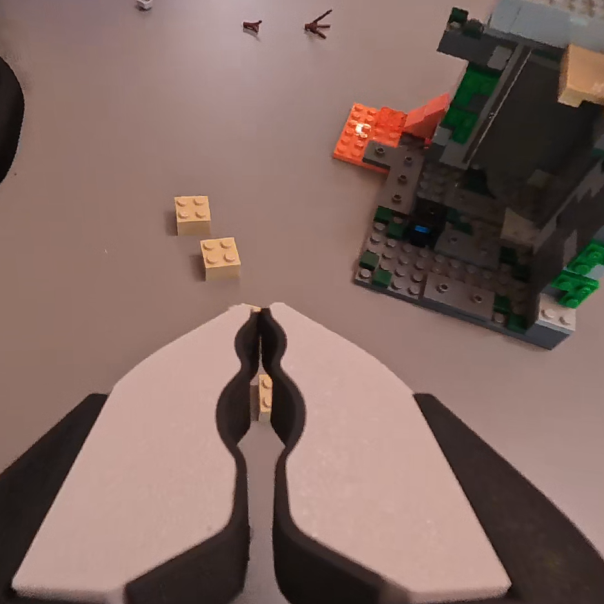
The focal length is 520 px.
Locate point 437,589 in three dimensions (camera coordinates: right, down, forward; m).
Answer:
(0.016, 0.036, 0.063)

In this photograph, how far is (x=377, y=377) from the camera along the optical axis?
10.0cm

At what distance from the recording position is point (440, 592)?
0.204ft

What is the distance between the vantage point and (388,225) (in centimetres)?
26.9

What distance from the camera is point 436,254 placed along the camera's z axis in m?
0.265

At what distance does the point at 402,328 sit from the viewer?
242 millimetres

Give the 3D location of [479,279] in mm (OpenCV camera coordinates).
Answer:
(85, -9, 262)

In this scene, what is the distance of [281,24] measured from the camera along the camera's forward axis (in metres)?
0.371

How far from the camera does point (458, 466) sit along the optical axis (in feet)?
0.267

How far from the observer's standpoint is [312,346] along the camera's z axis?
110 millimetres

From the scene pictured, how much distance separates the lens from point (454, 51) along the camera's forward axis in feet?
0.846
